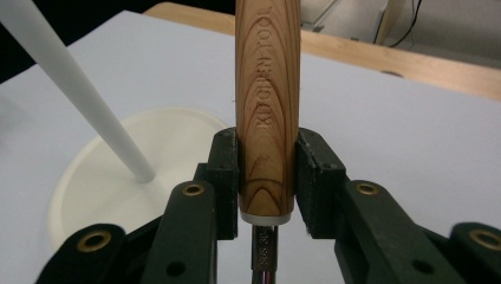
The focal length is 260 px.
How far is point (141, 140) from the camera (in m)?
0.31
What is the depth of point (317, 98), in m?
0.33
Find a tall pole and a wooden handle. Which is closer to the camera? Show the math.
Tall pole: at (76, 89), depth ≈ 18.1 cm
Wooden handle: at (266, 111), depth ≈ 9.2 cm
Compare the depths: 9.2 < 18.1
Answer: wooden handle
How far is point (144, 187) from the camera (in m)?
0.27
